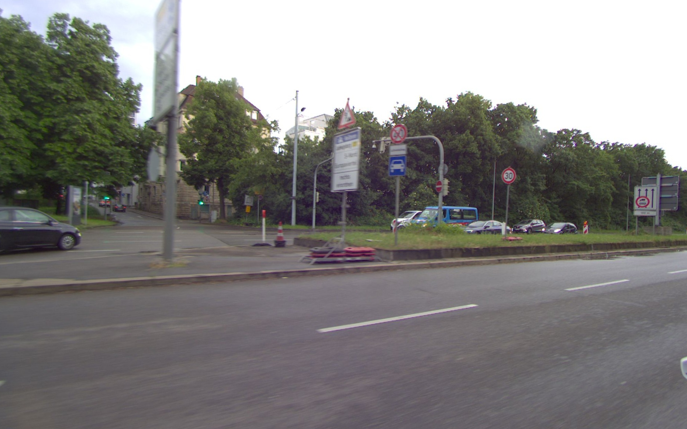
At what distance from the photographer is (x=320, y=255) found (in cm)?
949

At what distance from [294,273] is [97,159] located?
31.0 meters

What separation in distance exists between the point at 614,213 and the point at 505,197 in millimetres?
28467

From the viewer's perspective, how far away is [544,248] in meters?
14.9

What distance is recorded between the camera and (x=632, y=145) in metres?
67.4

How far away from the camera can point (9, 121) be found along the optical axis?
27.6 m

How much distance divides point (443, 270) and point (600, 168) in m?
64.9

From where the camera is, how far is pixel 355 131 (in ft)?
31.6

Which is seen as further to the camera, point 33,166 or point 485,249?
point 33,166

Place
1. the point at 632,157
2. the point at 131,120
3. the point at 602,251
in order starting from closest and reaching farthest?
the point at 602,251, the point at 131,120, the point at 632,157

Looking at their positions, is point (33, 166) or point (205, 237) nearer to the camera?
point (205, 237)

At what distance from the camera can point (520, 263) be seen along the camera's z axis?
38.3 feet

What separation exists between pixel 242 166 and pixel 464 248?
91.4ft

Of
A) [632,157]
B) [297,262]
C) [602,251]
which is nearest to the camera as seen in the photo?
[297,262]

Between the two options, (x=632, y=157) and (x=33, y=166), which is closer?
(x=33, y=166)

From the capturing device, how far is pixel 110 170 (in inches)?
1239

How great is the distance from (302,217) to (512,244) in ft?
82.4

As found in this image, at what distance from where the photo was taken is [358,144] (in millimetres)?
9579

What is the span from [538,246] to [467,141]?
93.0 ft

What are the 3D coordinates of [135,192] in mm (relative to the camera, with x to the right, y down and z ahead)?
(-39306, -3940, 68906)

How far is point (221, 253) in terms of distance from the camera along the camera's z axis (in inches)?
447

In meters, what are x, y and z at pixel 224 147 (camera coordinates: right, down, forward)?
(-13.89, -7.52, 42.57)

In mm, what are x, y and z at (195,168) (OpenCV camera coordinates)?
(-17092, -5064, 42051)
